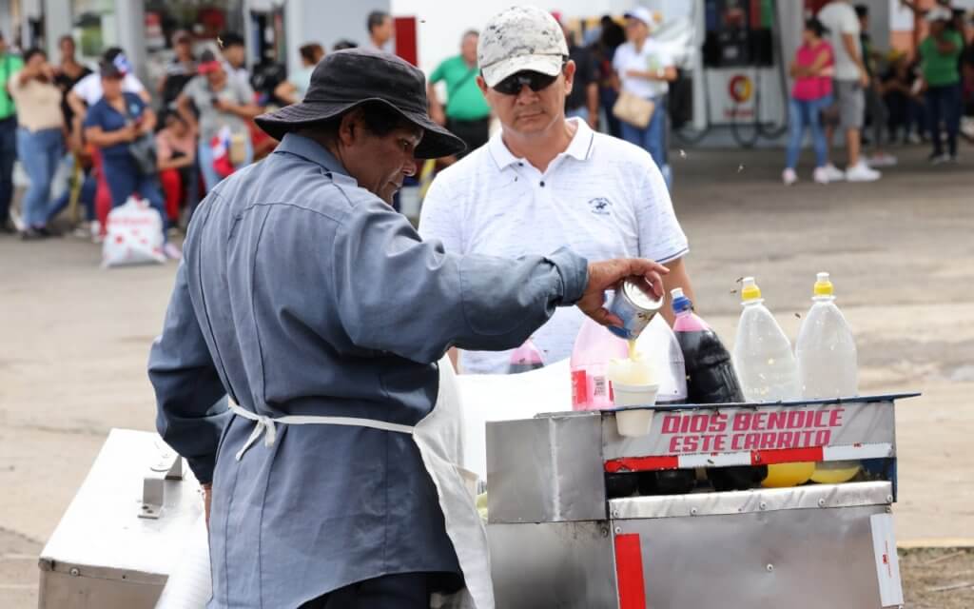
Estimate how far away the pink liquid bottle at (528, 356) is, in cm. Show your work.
Edges: (507, 372), (544, 363)
True size: about 9.8 cm
Size in pixels = sqrt((544 - 507)^2 + (372 - 363)^2) = 38 px
Focal length: about 2820 px
Distance from the camera = focal length * true size / size in pixels = 2820 * 9.8 / 38 = 727.3 cm
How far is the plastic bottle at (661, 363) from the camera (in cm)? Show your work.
Edges: (650, 321), (681, 401)
True size: about 18.7 cm
Size in pixels = sqrt((681 - 650)^2 + (401 - 321)^2) = 86 px
Distance from the camera = focal length * true size / size in pixels = 2820 * 18.7 / 86 = 613.2 cm
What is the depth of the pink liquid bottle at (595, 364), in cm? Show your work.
Edges: (598, 323), (574, 410)
True size: about 19.6 cm
Size in pixels = sqrt((598 - 574)^2 + (410 - 323)^2) = 90 px
Distance from the camera = focal length * true size / size in pixels = 2820 * 19.6 / 90 = 614.1 cm
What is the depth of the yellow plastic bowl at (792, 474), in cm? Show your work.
Edges: (761, 486), (816, 462)
True size: about 11.8 cm
Size in pixels = sqrt((816 - 761)^2 + (486 - 462)^2) = 60 px
Distance from the camera = focal length * true size / size in pixels = 2820 * 11.8 / 60 = 554.6 cm
